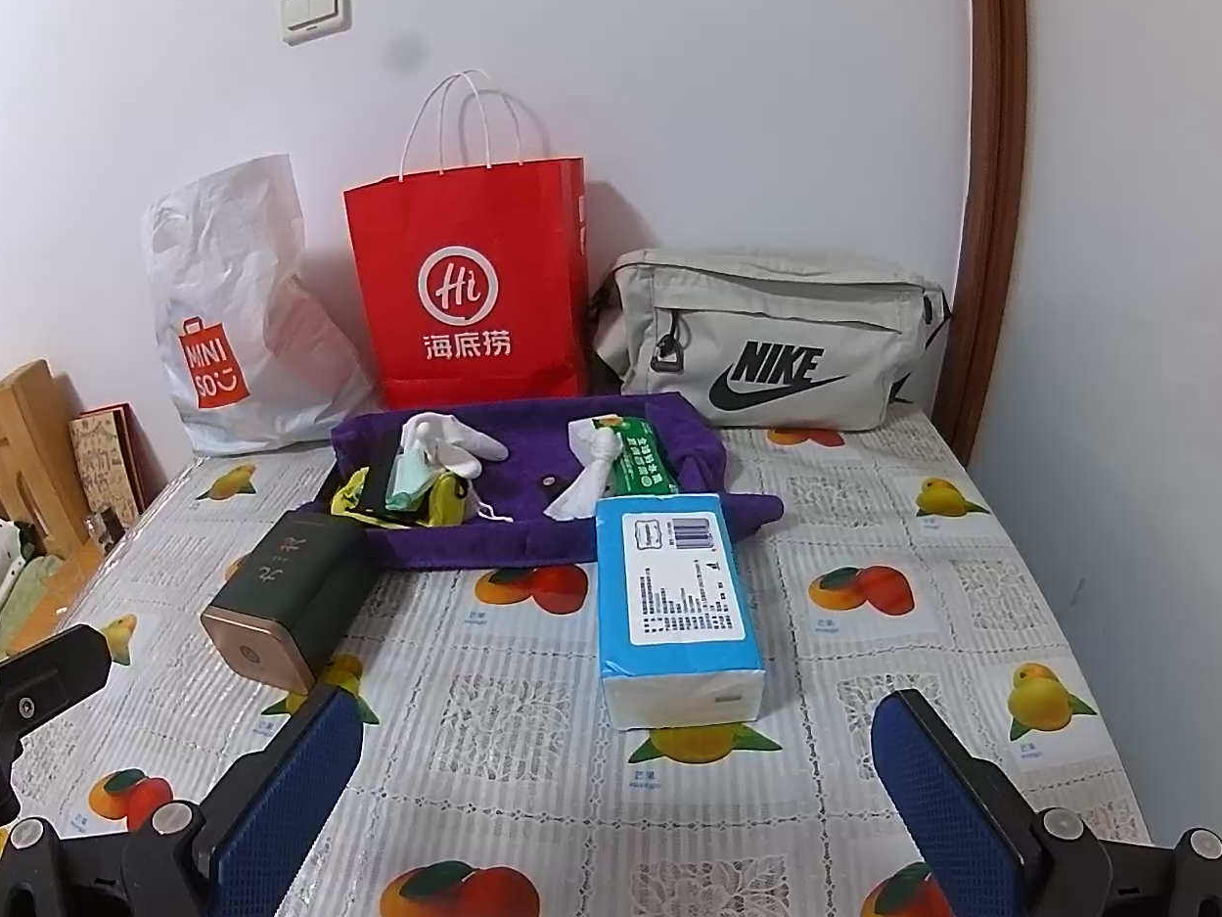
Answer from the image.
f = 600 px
When sorting by increasing size, is it an error if the blue box at (679, 645) comes later than the grey nike bag at (765, 340)?

yes

Should a claim that the grey nike bag at (765, 340) takes up less space than the blue box at (679, 645) be corrected?

yes

